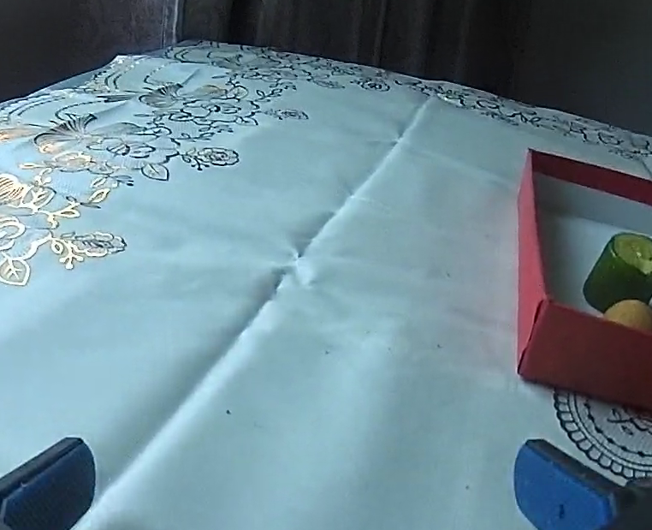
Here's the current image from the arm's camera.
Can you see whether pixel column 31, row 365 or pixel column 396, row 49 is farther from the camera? Pixel column 396, row 49
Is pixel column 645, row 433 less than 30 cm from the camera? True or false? True
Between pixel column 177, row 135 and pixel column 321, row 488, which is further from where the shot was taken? Pixel column 177, row 135
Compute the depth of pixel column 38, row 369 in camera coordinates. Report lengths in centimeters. 19.7 cm
